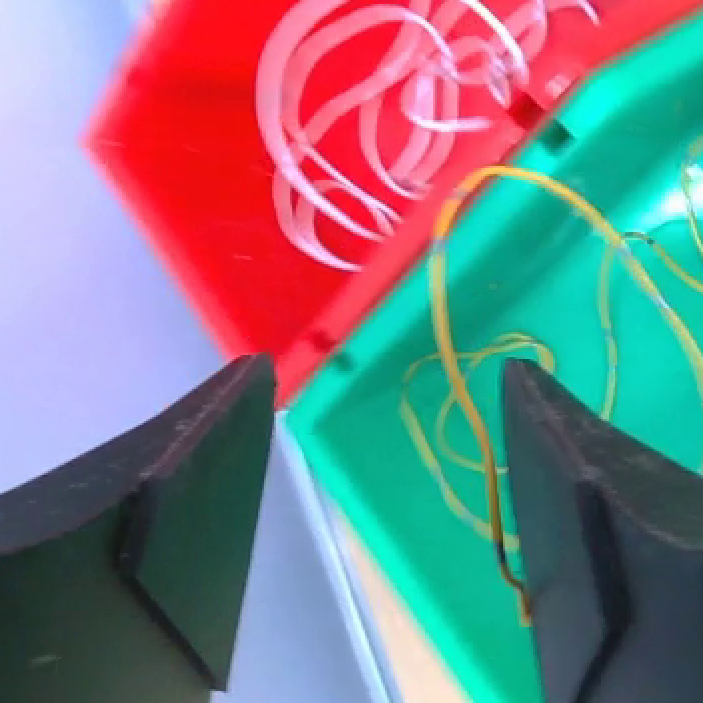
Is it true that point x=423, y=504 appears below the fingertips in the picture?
Yes.

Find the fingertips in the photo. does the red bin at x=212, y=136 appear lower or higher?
In the photo, the red bin at x=212, y=136 appears higher than the fingertips.

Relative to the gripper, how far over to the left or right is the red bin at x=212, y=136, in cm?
6.6 centimeters to the left or so.

